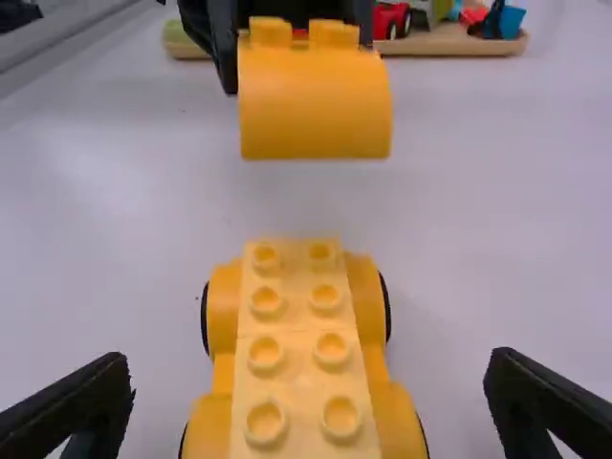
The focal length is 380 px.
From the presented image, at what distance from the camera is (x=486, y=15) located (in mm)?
397

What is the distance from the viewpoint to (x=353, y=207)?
0.659 ft

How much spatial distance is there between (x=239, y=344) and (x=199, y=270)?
8.1cm

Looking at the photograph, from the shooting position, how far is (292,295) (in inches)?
4.21

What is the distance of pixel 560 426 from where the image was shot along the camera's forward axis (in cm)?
6.8

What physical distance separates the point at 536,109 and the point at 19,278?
0.35 meters

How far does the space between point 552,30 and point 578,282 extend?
16.78 inches

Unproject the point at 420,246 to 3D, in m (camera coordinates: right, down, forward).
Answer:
(0.054, 0.006, 0.178)

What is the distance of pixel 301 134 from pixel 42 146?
10.24 inches

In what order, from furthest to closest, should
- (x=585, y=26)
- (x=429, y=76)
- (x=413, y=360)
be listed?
1. (x=585, y=26)
2. (x=429, y=76)
3. (x=413, y=360)

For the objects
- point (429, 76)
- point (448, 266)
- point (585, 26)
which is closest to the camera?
point (448, 266)

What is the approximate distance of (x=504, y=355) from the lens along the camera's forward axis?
0.09 meters

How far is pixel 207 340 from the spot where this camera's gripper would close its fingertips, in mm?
36

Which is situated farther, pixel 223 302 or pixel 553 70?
pixel 553 70

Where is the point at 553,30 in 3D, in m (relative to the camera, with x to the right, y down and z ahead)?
(0.294, -0.244, 0.443)

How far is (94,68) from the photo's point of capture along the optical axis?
37.5cm

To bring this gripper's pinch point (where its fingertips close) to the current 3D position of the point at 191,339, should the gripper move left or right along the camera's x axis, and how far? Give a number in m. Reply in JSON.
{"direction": "left", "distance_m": 0.045}

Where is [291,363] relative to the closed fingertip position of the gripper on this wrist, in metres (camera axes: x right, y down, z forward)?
(-0.005, -0.003, -0.003)

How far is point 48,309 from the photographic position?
0.15 metres

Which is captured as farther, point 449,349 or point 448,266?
point 448,266

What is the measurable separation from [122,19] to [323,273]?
0.56 metres

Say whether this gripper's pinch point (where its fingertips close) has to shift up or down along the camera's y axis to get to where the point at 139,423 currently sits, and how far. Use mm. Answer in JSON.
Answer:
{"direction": "down", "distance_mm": 27}

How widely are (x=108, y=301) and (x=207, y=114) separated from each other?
18.0cm

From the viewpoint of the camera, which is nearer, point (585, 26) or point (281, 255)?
point (281, 255)

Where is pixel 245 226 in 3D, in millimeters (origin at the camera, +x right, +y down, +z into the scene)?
(-32, -4, 192)

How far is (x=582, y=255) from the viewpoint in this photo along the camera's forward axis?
0.17 m

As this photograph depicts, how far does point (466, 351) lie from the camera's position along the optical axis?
5.40 inches
